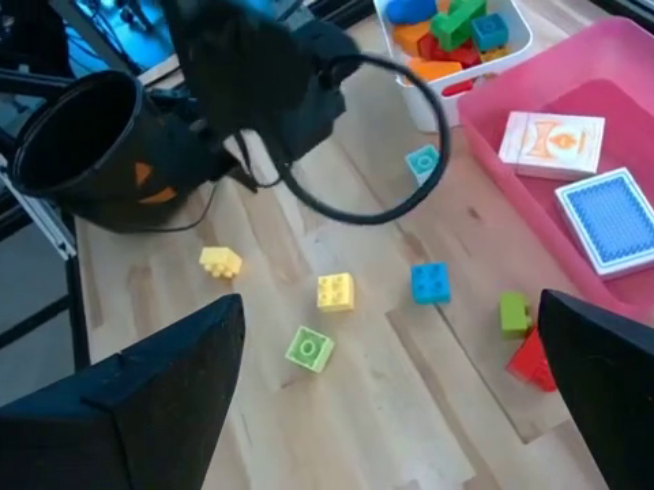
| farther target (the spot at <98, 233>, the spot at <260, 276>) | the spot at <98, 233> |
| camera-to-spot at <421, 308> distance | 414mm |
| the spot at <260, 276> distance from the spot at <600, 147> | 366mm |
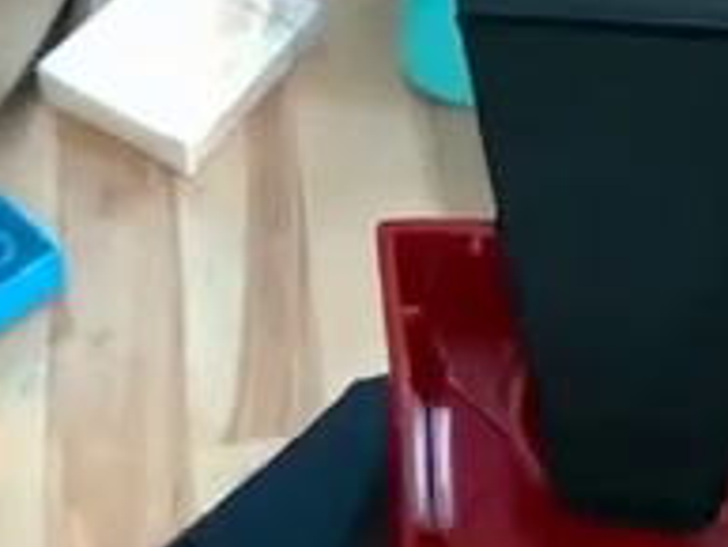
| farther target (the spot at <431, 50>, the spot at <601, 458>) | the spot at <431, 50> |
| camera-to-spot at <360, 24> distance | 511mm |
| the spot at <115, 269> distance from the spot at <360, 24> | 154mm |
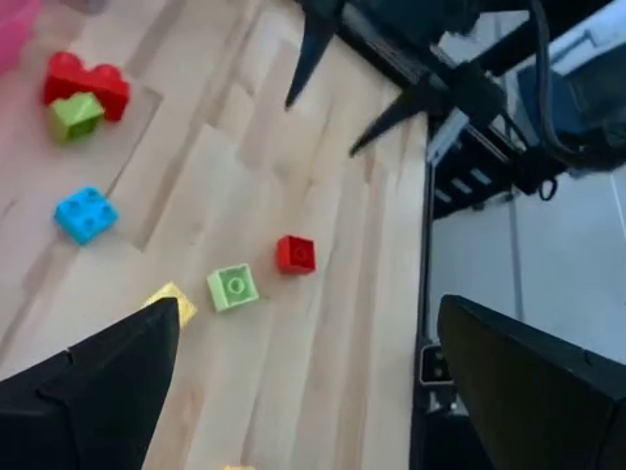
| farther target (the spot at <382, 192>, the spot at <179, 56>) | the spot at <382, 192> |
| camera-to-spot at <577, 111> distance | 2312mm |
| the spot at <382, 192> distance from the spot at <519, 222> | 2356mm |
